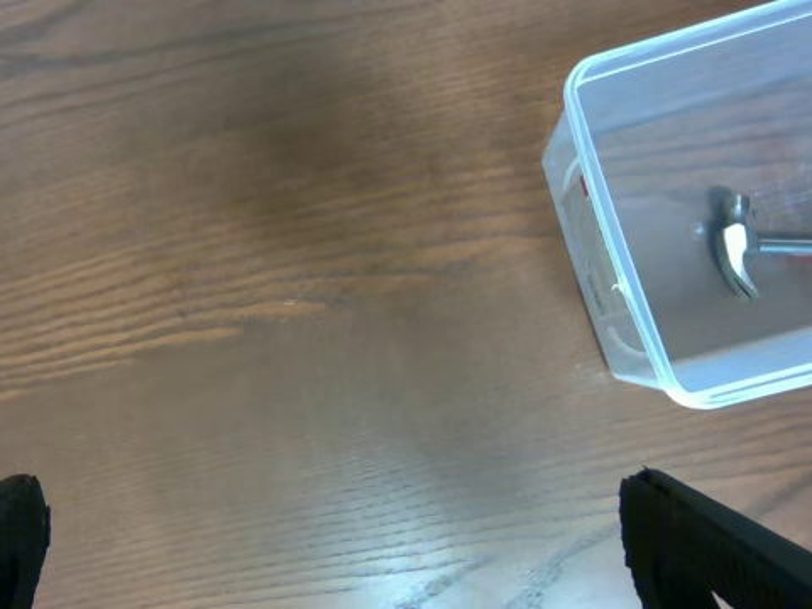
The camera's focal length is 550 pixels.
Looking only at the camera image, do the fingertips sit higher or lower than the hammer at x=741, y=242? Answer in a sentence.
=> The fingertips are lower in the camera image.
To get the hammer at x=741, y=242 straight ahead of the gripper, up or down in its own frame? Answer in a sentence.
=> For pointing at the hammer at x=741, y=242, the required vertical shift in the gripper frame is down.
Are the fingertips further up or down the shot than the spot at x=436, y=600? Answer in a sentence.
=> In the shot, the fingertips appear further up.
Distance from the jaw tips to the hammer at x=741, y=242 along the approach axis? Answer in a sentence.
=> The axial distance from the jaws to the hammer at x=741, y=242 is 271 mm.
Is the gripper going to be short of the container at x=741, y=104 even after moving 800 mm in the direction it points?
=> no
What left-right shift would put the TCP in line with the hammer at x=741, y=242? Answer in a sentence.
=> Taken left-right from the claw, the hammer at x=741, y=242 is located 256 mm to the right.
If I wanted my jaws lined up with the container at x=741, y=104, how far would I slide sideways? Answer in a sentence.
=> To line the gripper up with the container at x=741, y=104, it needs to move 265 mm to the right.
